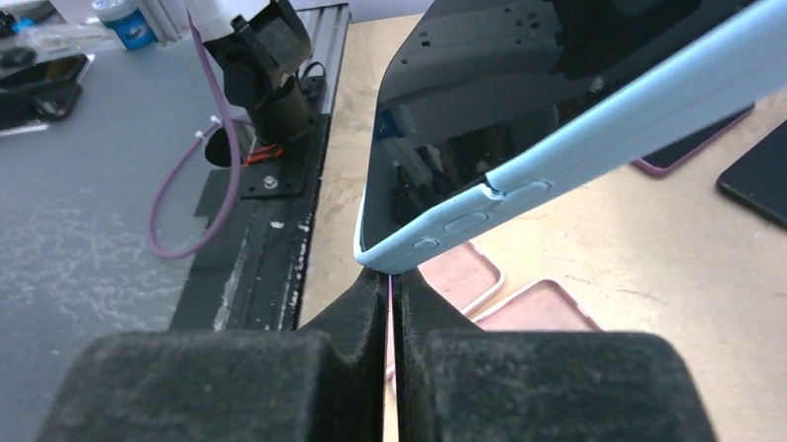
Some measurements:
fingertips to the blue-edged phone @ 516,134 = 8.9 centimetres.
forward reach from the jaw tips to the purple case @ 652,170 = 18.9 centimetres.
